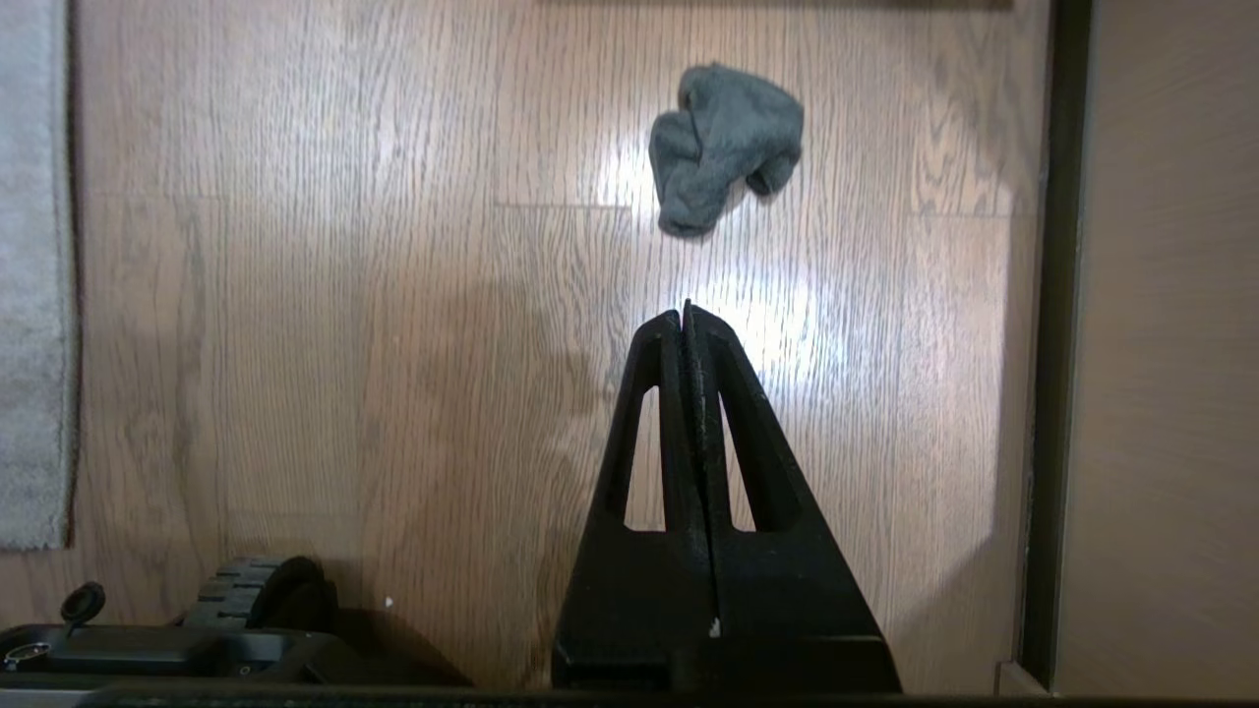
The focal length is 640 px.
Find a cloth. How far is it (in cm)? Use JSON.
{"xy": [724, 142], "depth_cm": 50.8}
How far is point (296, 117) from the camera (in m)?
0.585
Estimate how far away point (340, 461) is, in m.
0.594
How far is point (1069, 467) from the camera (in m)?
0.525
